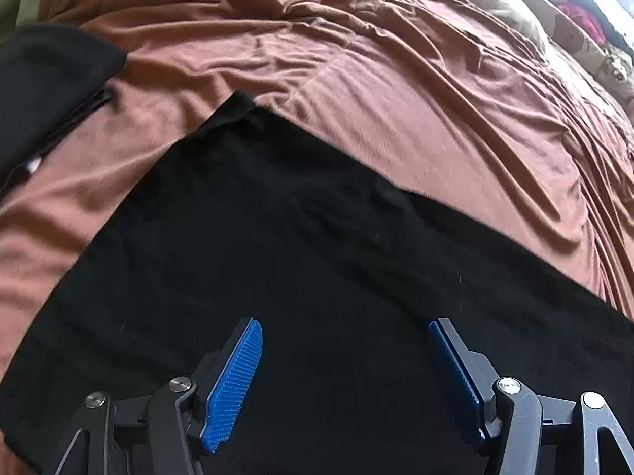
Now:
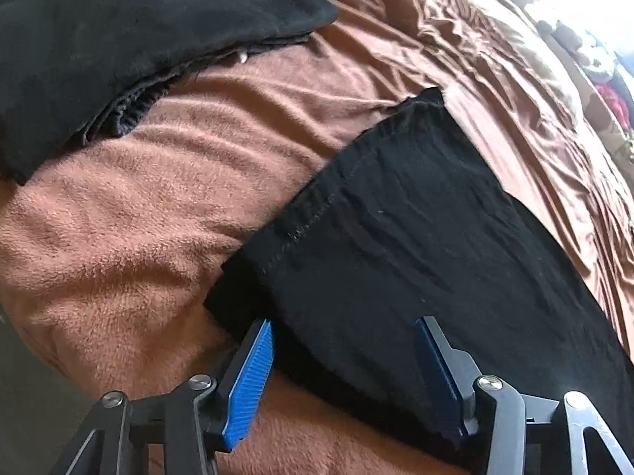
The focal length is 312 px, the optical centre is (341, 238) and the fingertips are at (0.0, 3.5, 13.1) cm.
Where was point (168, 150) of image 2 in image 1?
out of view
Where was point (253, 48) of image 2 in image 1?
[40, 150]
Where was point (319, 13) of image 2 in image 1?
[92, 74]
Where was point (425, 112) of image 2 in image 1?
[215, 138]
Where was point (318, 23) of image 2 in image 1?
[93, 83]
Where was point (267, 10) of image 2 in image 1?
[31, 111]
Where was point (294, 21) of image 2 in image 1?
[57, 105]
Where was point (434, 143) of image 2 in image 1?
[243, 173]
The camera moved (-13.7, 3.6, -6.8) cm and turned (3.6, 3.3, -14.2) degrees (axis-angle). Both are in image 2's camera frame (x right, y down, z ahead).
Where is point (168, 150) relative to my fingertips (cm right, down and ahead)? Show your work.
Same point in image 1: out of view, so can't triangulate
Depth: about 13.8 cm
Right of the camera: about -8.9 cm
Down from the camera: about -4.5 cm
Offset = (right, down, depth) - fingertips = (-8.9, -4.5, 13.8) - (0.0, 3.5, 13.1) = (-8.9, -8.0, 0.7) cm
Between the fingers? no
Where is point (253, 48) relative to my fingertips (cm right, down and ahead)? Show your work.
Same point in image 1: (40, 150)
Lens distortion: too large to triangulate
Depth: about 19.5 cm
Right of the camera: about -6.6 cm
Down from the camera: about -14.2 cm
Offset = (right, down, depth) - fingertips = (-6.6, -14.2, 19.5) - (0.0, 3.5, 13.1) = (-6.6, -17.7, 6.4) cm
Between the fingers? no
